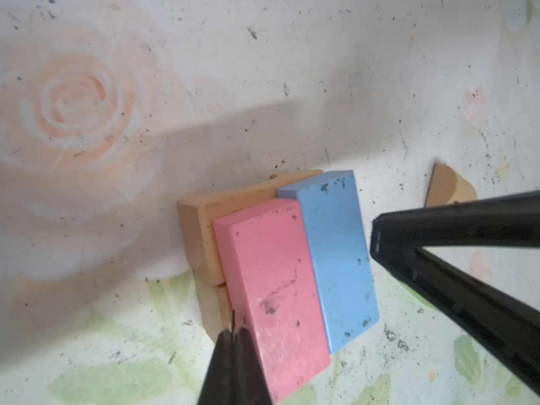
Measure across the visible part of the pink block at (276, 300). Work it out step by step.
Actual size ≈ 3.0 cm
Opposite edges: (234, 310), (316, 291)
Size in the image = √((316 − 234)² + (310 − 291)²) = 84 px
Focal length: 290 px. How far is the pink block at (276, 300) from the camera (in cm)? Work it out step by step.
Depth = focal length × actual size / size in the image = 290 × 3.0 / 84 = 10.4 cm
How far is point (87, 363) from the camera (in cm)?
11.4
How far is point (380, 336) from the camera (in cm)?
18.8
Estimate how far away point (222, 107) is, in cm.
13.8
